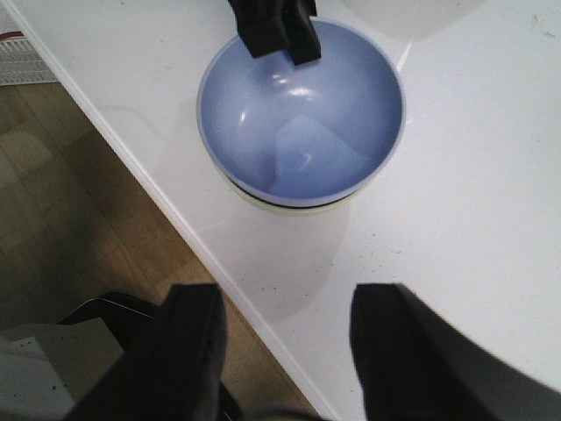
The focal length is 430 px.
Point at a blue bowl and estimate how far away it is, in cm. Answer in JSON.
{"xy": [301, 135], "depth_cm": 37.0}
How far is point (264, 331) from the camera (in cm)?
32.7
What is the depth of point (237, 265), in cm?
34.5
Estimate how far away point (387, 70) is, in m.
0.31
